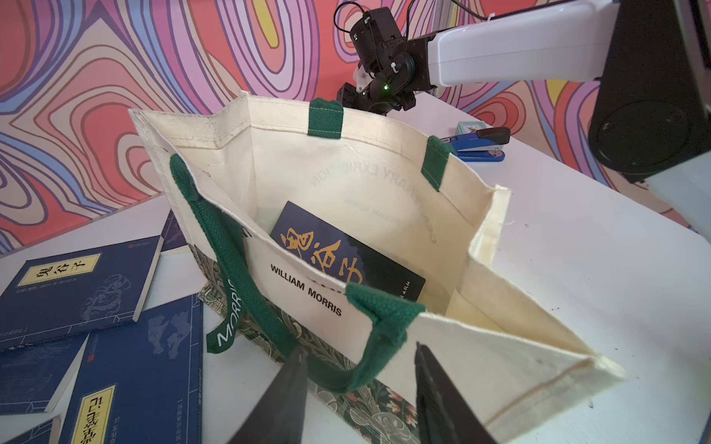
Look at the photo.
Q1. What's the distance from my viewpoint to the spot at pixel (102, 203)? (in centimeters) No need to be exact. Just the number.
A1. 48

Q2. How far from the camera would you say the spot at pixel (499, 71) is? (in centimeters) No need to be exact. Just the number.
A2. 28

Q3. how far apart the spot at pixel (642, 51) and the spot at pixel (82, 108)
(in centimeters) No need to be exact. Just the number.
A3. 67

Q4. How far is the spot at pixel (642, 51) from where the picture was taken? (in centimeters) No need to be exact. Just the number.
A4. 18

Q5. is the spot at pixel (282, 129) more distant from the lens than the spot at pixel (82, 108)
A5. Nope.

